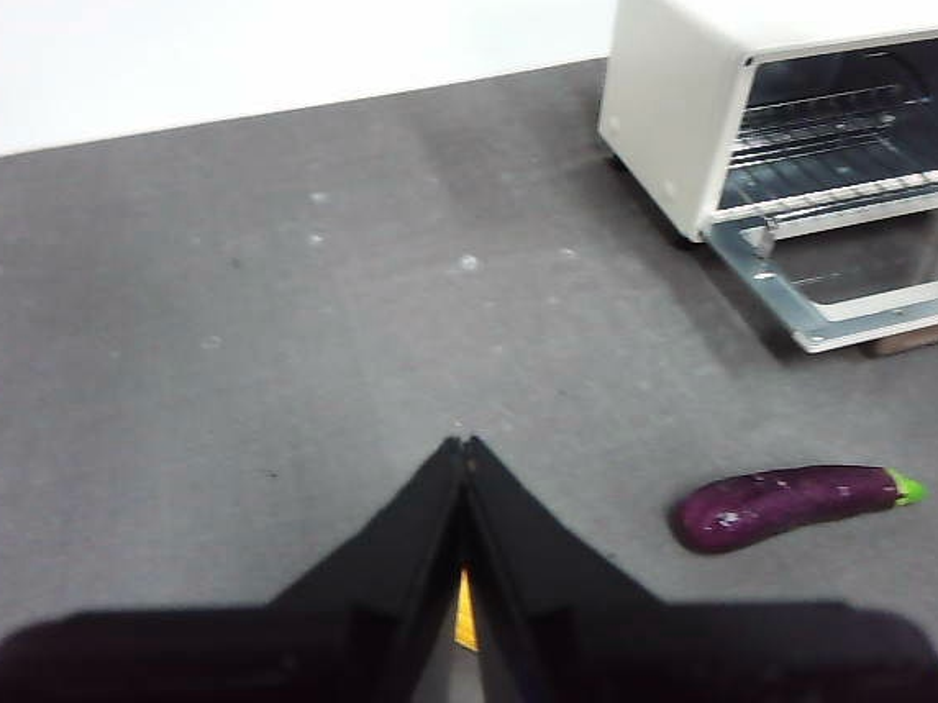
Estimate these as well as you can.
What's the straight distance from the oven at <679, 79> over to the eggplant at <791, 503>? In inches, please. about 14 inches
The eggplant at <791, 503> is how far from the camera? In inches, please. about 18 inches
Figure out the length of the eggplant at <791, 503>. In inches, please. about 6 inches
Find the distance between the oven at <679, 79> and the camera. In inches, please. about 24 inches
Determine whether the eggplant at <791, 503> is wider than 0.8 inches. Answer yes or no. yes
